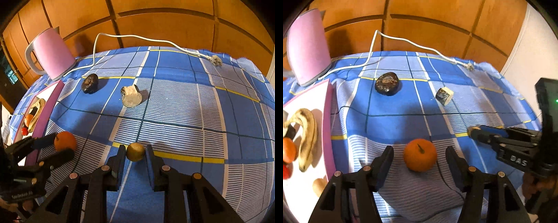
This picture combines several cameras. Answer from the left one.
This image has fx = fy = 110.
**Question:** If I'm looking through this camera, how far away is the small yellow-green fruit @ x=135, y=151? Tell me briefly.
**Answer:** 11.1 centimetres.

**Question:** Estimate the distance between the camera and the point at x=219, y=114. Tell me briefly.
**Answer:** About 13.6 centimetres.

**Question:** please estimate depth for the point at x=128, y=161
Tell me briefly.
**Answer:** Estimated at 12.5 centimetres.

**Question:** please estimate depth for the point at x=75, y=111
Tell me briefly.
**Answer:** About 19.5 centimetres from the camera.

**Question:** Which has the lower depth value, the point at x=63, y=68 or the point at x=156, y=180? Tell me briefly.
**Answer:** The point at x=156, y=180, it seems.

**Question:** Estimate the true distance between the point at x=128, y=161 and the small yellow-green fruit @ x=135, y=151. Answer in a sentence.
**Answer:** I'd say 2.4 centimetres.

